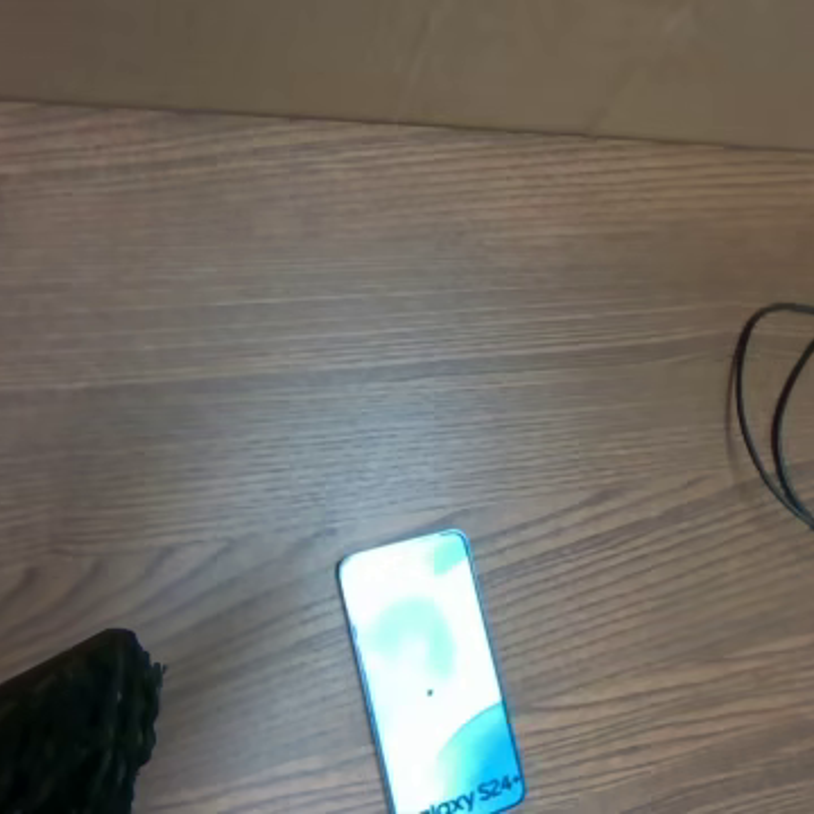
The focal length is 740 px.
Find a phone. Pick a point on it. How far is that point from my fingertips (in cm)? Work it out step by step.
Where the fingertips would meet: pixel (501, 668), depth ≈ 9.5 cm
Phone: pixel (408, 579), depth ≈ 41.4 cm
Ahead = object depth − fingertip depth = 41.4 − 9.5 = 31.9 cm
Right of the fingertips ≈ -5.6 cm
Down from the fingertips ≈ 6.3 cm
Total distance = √(ahead² + right² + down²) = √(31.9² + (-5.6)² + 6.3²) = 33.0 cm
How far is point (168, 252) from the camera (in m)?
0.415
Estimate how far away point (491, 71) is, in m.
0.452
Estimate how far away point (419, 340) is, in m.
0.458
